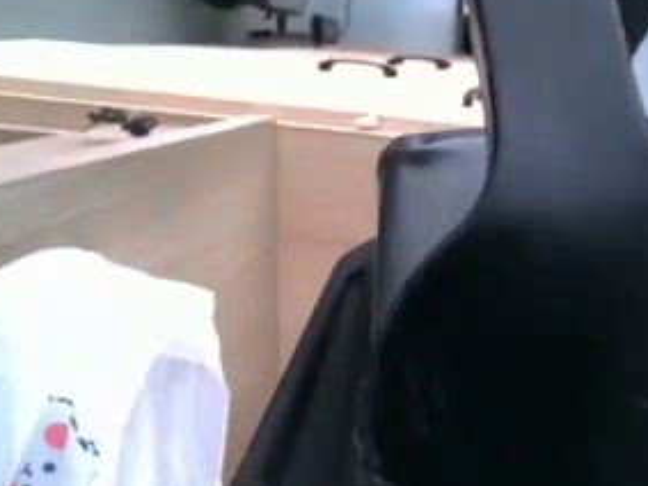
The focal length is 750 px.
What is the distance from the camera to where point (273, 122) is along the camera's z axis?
0.785 m

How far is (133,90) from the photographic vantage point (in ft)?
2.827

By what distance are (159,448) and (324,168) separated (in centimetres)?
36.9

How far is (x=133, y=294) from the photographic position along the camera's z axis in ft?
1.400

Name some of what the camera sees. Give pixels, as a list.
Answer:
- dark pouch (628,445)

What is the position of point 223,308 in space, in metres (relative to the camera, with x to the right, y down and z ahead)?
(-0.088, 0.060, 0.706)

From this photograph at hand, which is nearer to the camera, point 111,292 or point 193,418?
point 111,292

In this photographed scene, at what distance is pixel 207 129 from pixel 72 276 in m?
0.281

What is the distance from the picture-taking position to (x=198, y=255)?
65.0 centimetres

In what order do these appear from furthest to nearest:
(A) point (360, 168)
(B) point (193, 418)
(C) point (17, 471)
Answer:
(A) point (360, 168) → (B) point (193, 418) → (C) point (17, 471)

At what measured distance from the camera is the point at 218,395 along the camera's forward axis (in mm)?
543

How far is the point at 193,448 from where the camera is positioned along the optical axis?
54.6cm

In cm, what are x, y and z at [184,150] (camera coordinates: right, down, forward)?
(-10.2, -6.9, 60.1)

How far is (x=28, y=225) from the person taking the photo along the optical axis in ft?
1.472

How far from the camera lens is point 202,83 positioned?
936 millimetres

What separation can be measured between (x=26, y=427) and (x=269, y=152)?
440 millimetres

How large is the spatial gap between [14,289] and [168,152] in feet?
0.660
